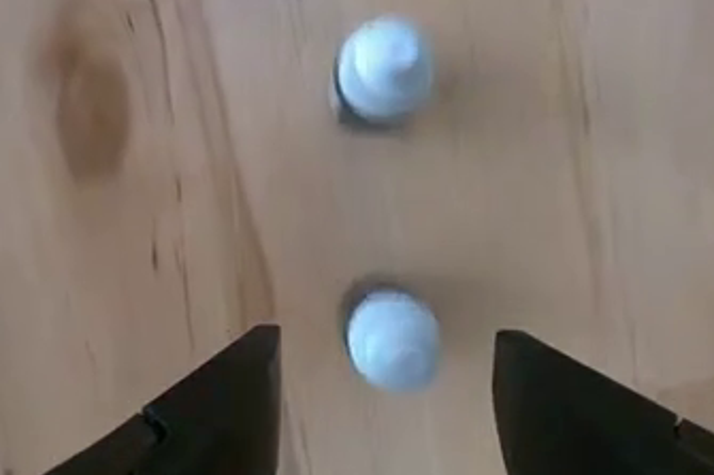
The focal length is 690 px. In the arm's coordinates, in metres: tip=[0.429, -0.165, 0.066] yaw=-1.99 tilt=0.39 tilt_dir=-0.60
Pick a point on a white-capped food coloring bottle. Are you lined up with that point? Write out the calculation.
White-capped food coloring bottle: pixel (391, 339)
Where the gripper would land: (389, 353)
Offset right in the picture ≈ 0.000 m
Offset up in the picture ≈ 0.002 m
Picture right, in the arm's axes = (cos(yaw), sin(yaw)) = (cos(-1.99), sin(-1.99)) = (-0.407, -0.913)
Picture up, in the arm's axes = (-sin(yaw), cos(yaw)) = (0.913, -0.407)
Move = offset right * picture right + offset up * picture up = 0.000 * (-0.407, -0.913) + 0.002 * (0.913, -0.407) = (0.002, -0.001) m
Goal = tip + move = (0.429, -0.165) + (0.002, -0.001) = (0.431, -0.166) m
Length of the move = sqrt(0.002^2 + (-0.001)^2) = 0.002 m
Lined up (within 0.02 m)? 0.002 < 0.02, so yes
